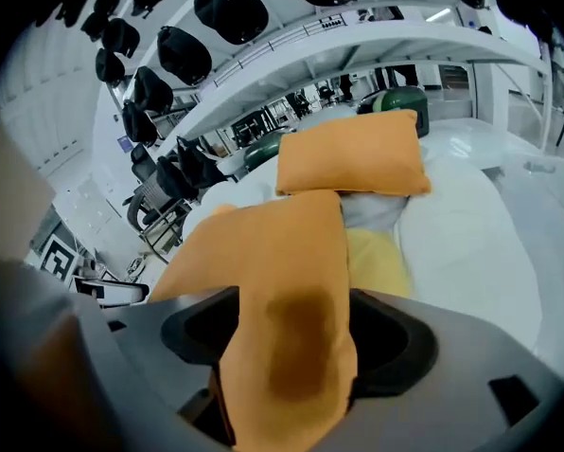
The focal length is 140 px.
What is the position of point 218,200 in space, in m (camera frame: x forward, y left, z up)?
(0.482, 0.227, 0.089)

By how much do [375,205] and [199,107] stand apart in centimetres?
60.5

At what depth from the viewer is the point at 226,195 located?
479 millimetres

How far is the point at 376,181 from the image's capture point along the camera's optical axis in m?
0.23

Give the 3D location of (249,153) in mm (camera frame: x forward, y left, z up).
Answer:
(656, 165, 355)

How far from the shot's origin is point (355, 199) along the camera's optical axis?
293 millimetres

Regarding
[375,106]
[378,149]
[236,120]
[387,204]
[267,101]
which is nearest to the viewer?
[378,149]

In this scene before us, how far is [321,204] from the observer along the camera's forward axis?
0.597 ft

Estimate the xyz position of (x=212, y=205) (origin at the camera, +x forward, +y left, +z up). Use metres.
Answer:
(0.481, 0.248, 0.072)

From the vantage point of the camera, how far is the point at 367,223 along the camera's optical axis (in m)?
0.29

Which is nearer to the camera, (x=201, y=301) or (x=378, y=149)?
(x=201, y=301)

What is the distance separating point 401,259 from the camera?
0.20 metres

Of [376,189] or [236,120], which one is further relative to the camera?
[236,120]

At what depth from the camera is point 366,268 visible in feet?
0.74

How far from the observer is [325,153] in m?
0.28

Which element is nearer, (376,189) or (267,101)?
(376,189)

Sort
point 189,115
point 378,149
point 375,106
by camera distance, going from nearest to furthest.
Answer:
point 378,149
point 189,115
point 375,106

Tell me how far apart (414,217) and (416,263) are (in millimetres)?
88

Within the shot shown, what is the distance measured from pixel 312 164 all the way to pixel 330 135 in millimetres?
73

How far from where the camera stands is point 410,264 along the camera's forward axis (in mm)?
182

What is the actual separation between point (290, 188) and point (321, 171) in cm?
9.8

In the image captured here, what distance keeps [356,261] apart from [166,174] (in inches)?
29.58

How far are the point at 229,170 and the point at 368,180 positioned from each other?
0.79 metres
